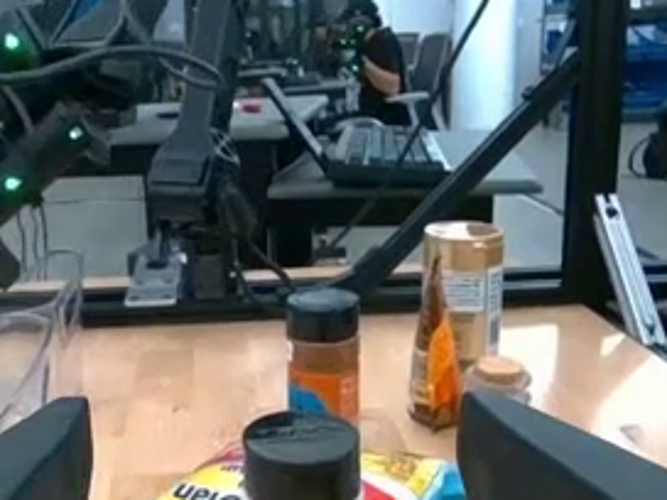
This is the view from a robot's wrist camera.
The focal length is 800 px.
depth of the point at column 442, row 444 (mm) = 527
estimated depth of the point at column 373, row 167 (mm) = 1061
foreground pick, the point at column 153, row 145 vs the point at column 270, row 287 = point at column 270, row 287
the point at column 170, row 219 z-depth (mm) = 758
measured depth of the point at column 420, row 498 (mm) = 394
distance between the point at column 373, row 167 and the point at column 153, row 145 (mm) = 306
